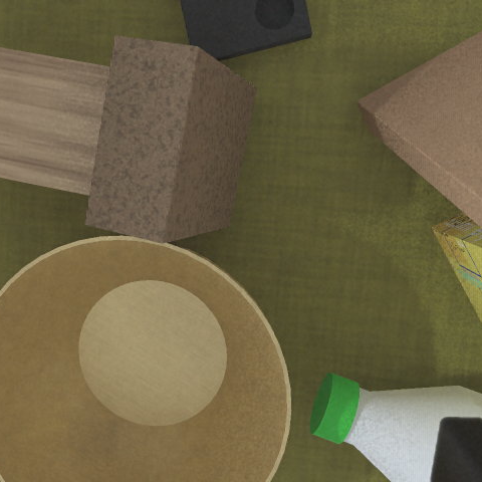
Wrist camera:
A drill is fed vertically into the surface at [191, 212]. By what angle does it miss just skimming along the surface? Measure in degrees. Roughly 12 deg.
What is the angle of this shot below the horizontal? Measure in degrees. Roughly 82 deg.
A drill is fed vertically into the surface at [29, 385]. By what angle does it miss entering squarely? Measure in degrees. Roughly 61 deg.
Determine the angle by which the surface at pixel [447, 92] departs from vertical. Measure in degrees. Roughly 23 deg.
